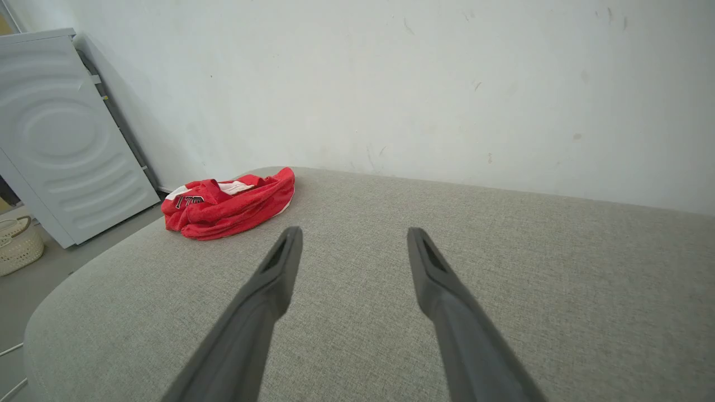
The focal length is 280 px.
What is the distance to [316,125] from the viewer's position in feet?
2.31

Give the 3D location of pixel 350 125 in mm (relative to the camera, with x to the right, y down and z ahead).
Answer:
(-12, -170, 644)

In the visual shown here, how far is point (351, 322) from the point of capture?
0.730ft

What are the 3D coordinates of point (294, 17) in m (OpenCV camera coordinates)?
(-0.130, -0.386, 0.579)

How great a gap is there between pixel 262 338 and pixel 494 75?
49.7cm

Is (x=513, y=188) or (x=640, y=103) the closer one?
(x=640, y=103)

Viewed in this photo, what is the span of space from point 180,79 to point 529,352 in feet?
3.84

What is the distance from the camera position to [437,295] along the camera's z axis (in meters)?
0.08

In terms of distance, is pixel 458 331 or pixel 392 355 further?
pixel 392 355

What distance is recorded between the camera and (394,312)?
22.3 cm

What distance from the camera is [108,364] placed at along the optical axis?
9.79 inches

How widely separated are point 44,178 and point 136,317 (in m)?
1.55

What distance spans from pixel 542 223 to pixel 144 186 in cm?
189.3

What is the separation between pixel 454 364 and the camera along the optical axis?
65 millimetres

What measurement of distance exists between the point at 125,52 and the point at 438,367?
1.49 meters

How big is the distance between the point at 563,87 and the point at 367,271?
1.294 ft

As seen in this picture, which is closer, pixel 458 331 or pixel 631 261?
pixel 458 331

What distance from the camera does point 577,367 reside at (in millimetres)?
167

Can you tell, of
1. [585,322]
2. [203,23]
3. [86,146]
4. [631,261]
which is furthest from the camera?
[86,146]

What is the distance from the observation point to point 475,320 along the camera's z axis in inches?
2.68

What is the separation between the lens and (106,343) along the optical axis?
269mm

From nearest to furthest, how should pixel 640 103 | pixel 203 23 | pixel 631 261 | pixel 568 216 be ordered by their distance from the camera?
1. pixel 631 261
2. pixel 568 216
3. pixel 640 103
4. pixel 203 23

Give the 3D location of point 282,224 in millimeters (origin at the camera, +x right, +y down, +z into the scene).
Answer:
(-99, 35, 373)
